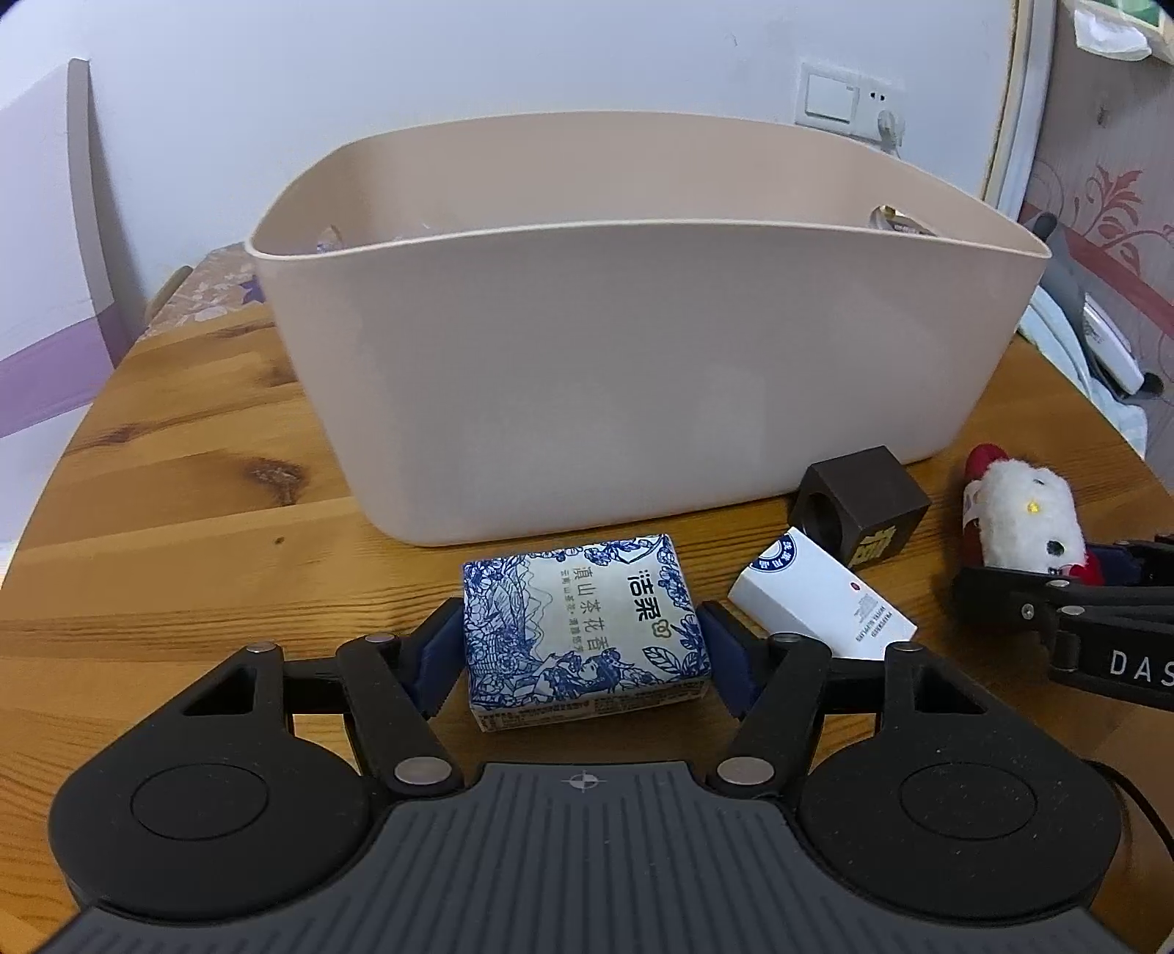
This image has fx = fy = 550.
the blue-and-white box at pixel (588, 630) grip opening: 0.060 m
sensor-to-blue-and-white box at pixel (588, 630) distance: 0.136 m
